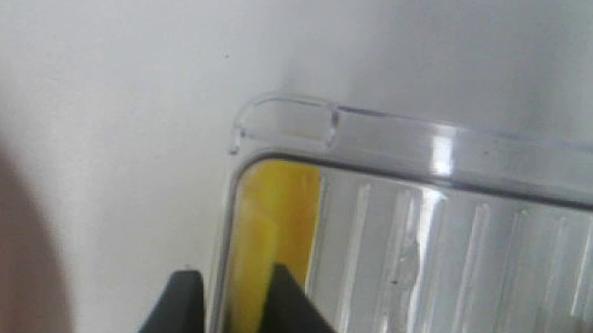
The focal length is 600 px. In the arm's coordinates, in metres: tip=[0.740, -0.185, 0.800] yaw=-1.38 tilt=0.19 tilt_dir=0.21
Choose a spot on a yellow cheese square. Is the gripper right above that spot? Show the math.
Yellow cheese square: at (283, 206)
Where the gripper would land: (216, 225)
Offset right in the picture ≈ 0.019 m
Offset up in the picture ≈ 0.008 m
Picture right, in the arm's axes = (cos(yaw), sin(yaw)) = (cos(-1.38), sin(-1.38)) = (0.190, -0.982)
Picture up, in the arm's axes = (-sin(yaw), cos(yaw)) = (0.982, 0.190)
Move = offset right * picture right + offset up * picture up = 0.019 * (0.190, -0.982) + 0.008 * (0.982, 0.190) = (0.011, -0.017) m
Goal = tip + move = (0.740, -0.185) + (0.011, -0.017) = (0.751, -0.202) m
Length of the move = sqrt(0.011^2 + (-0.017)^2) = 0.02025 m
Lined up (within 0.02 m)? 0.02025 >= 0.02, so no
